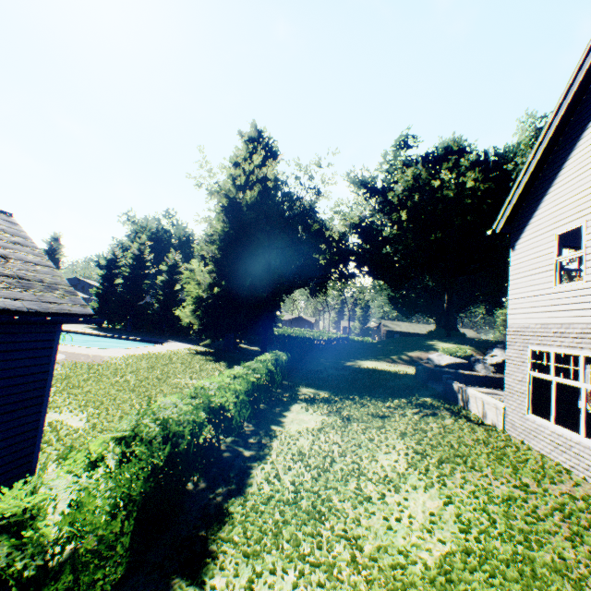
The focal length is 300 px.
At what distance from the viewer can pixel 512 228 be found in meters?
10.3

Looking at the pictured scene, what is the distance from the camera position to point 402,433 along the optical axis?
873cm

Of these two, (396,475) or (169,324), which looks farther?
(169,324)

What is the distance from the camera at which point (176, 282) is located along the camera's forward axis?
43.6 meters

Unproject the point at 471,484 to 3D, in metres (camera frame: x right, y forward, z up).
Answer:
(3.64, 6.12, -3.91)

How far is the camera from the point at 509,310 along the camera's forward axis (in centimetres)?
1004

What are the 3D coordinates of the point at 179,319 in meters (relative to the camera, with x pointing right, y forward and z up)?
(-16.26, 41.47, -3.43)

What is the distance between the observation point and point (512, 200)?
31.9 feet

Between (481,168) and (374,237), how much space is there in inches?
668

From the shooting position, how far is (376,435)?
30.9 feet

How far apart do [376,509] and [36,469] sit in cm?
705

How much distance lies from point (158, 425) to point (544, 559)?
6.21m

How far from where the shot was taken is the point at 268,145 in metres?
30.8

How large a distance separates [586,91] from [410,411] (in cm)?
1116

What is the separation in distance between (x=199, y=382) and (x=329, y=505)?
15.6 feet

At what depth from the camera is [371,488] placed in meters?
6.30

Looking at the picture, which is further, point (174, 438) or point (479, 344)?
point (479, 344)

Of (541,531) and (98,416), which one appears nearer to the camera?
(541,531)

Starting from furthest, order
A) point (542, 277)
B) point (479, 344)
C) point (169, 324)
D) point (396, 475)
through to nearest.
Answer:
point (169, 324) > point (479, 344) > point (542, 277) > point (396, 475)

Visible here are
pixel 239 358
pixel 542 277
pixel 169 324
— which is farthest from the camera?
pixel 169 324

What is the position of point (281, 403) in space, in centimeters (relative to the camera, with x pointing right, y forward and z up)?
(-66, 1357, -494)

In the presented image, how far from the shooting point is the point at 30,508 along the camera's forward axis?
373 centimetres

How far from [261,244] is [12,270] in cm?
2506
